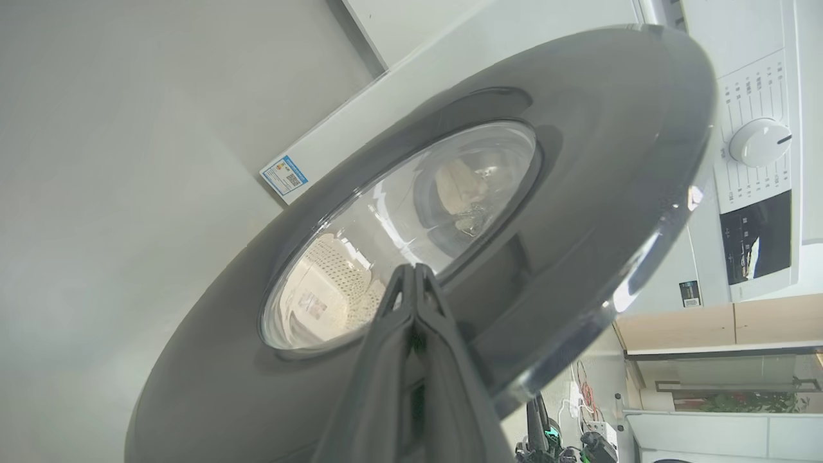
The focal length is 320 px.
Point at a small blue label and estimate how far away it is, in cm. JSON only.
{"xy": [284, 175], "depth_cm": 69.7}
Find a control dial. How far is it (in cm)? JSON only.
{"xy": [755, 143], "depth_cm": 34.7}
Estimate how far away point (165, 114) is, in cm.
63.0
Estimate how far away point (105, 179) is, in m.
0.529
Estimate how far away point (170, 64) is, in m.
0.662
